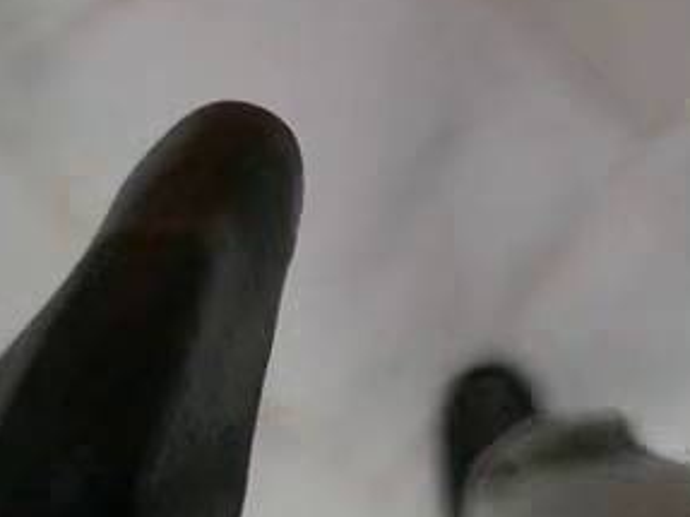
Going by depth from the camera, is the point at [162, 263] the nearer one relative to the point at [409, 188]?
yes
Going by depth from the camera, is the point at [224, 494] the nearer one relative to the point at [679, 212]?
yes
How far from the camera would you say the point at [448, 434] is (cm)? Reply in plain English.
The point at [448, 434] appears at a camera distance of 63.9 cm.
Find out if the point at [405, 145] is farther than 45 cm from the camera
yes
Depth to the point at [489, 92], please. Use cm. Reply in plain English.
From the viewpoint of this photo, the point at [489, 92] is 63.5 cm away.
